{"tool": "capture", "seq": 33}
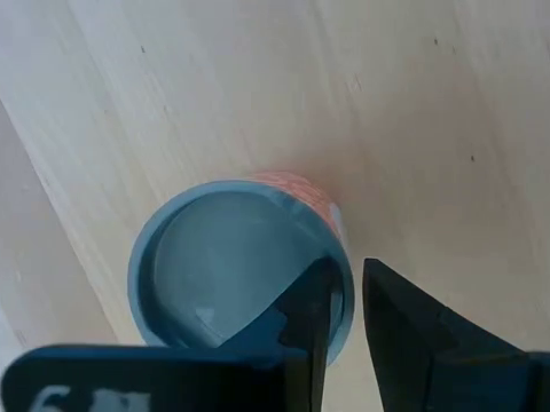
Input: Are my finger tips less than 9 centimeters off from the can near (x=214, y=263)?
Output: yes
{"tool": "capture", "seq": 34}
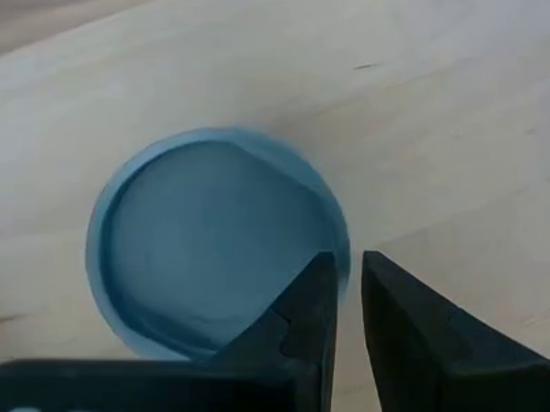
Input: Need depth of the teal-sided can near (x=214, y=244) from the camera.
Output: 12.8 centimeters
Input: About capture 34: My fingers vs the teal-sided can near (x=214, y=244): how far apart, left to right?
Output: 3.6 centimeters to the left
